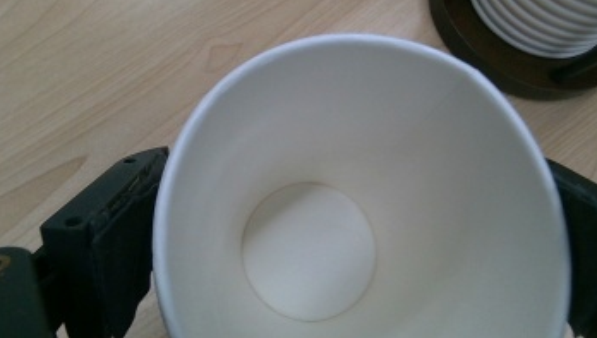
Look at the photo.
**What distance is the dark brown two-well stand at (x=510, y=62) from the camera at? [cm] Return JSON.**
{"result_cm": 17.5}

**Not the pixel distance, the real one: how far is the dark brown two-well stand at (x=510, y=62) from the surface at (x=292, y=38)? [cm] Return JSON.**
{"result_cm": 10.3}

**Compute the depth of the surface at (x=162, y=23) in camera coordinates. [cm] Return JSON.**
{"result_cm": 17.0}

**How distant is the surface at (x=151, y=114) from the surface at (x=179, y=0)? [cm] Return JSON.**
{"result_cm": 5.9}

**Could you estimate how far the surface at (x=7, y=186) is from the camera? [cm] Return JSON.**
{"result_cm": 14.3}

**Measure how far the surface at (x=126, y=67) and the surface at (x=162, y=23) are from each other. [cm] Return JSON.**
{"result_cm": 2.8}

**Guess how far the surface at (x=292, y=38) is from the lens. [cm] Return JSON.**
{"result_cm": 17.7}

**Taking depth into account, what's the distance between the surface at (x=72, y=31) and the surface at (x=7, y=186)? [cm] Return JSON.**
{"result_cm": 7.3}

